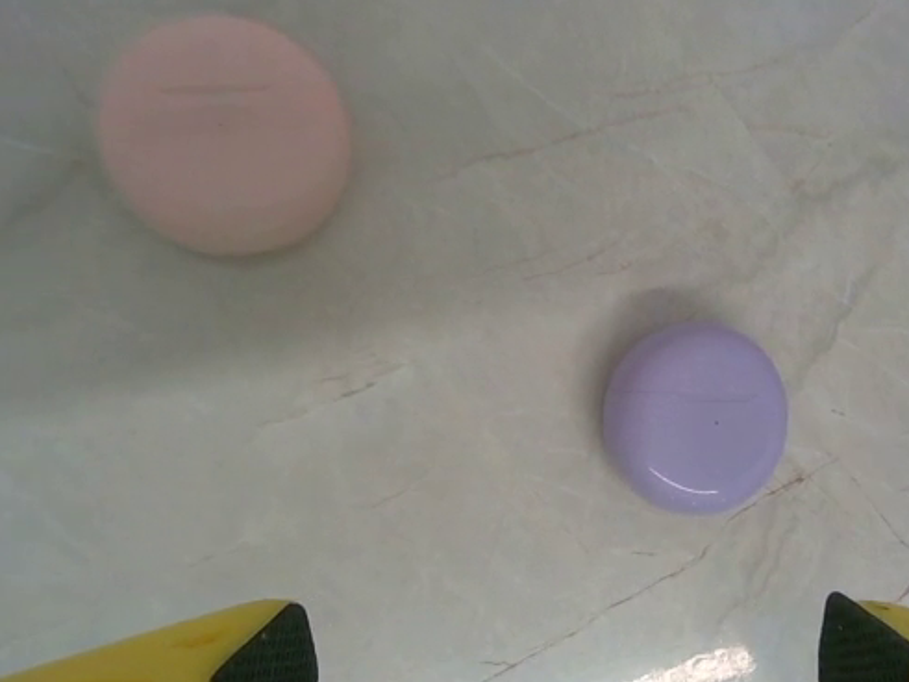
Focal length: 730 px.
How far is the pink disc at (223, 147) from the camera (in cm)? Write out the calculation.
True size: about 4.9 cm
Edges: (223, 17), (223, 254)
Apparent size = 254 - 17 = 237 px
Distance from the camera = focal length * true size / apparent size = 730 * 4.9 / 237 = 15.1 cm
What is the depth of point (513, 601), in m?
0.185
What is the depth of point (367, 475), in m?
0.174
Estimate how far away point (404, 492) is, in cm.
17.7
